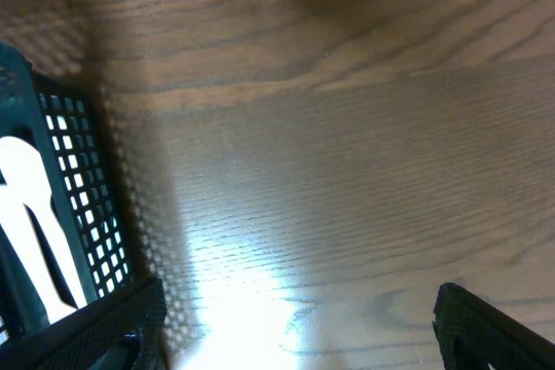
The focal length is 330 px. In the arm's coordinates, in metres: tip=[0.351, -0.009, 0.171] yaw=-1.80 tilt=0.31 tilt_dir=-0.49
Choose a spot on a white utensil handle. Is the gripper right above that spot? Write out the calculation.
White utensil handle: at (8, 209)
Spot straight below the gripper: (280, 198)
Gap right in the image ≈ -0.205 m
Gap up in the image ≈ -0.005 m
Image right, in the arm's axes = (cos(yaw), sin(yaw)) = (cos(-1.80), sin(-1.80)) = (-0.227, -0.974)
Image up, in the arm's axes = (-sin(yaw), cos(yaw)) = (0.974, -0.227)
Move = gap right × image right + gap up × image up = -0.205 × (-0.227, -0.974) + (-0.005) × (0.974, -0.227) = (0.042, 0.201) m
Target = tip + move = (0.351, -0.009) + (0.042, 0.201) = (0.393, 0.192) m
Distance to move = √(0.042² + 0.201²) = 0.205 m
Lined up (within 0.02 m)? 0.205 ≥ 0.02, so no
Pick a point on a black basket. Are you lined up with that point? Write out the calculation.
Black basket: at (27, 107)
Spot straight below the gripper: (280, 198)
Gap right in the image ≈ -0.136 m
Gap up in the image ≈ 0.064 m
Image right, in the arm's axes = (cos(yaw), sin(yaw)) = (cos(-1.80), sin(-1.80)) = (-0.227, -0.974)
Image up, in the arm's axes = (-sin(yaw), cos(yaw)) = (0.974, -0.227)
Move = gap right × image right + gap up × image up = -0.136 × (-0.227, -0.974) + 0.064 × (0.974, -0.227) = (0.093, 0.118) m
Target = tip + move = (0.351, -0.009) + (0.093, 0.118) = (0.444, 0.109) m
Distance to move = √(0.093² + 0.118²) = 0.150 m
Lined up (within 0.02 m)? 0.150 ≥ 0.02, so no
